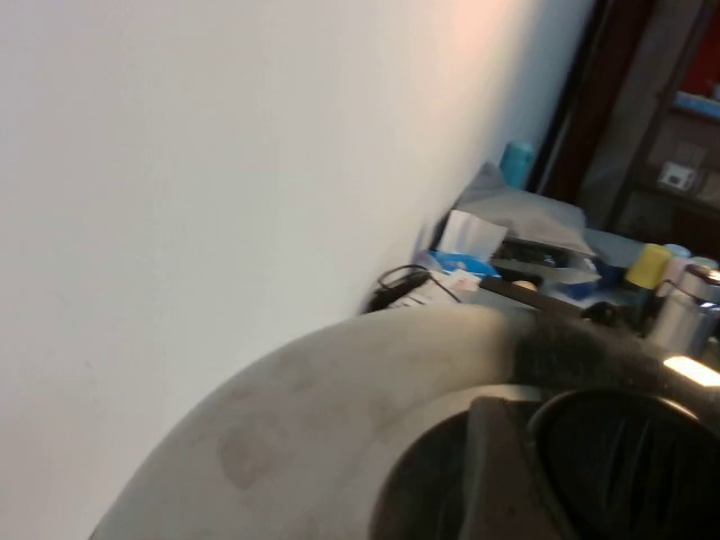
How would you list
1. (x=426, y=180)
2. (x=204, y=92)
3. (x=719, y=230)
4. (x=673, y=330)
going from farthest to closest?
(x=719, y=230), (x=426, y=180), (x=673, y=330), (x=204, y=92)

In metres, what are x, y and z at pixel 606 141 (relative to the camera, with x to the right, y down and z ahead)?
(0.501, -0.276, 1.366)

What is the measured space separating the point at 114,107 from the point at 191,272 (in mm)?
163

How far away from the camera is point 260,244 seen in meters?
0.585

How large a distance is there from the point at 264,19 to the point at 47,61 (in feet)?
0.552

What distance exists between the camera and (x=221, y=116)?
0.469 metres

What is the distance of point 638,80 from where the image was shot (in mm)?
1309

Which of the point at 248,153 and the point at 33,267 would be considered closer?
the point at 33,267

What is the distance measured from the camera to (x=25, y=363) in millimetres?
415

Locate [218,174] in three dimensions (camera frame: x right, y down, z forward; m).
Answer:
(-0.100, -0.076, 0.496)

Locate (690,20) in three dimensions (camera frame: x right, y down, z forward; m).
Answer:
(0.598, -0.464, 1.224)

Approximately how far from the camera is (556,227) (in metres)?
0.948

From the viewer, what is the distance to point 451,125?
876mm

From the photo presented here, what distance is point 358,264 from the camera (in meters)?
0.797

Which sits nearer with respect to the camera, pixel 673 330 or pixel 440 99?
pixel 673 330

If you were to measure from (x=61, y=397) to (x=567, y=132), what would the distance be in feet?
3.966

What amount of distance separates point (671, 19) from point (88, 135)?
47.26 inches

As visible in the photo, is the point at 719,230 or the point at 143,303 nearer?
the point at 143,303

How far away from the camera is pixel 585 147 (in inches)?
55.04

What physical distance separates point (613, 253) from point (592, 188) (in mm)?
496

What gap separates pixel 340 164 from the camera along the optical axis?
0.648m

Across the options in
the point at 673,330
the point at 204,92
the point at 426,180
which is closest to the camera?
the point at 204,92

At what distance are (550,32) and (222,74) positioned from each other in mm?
794
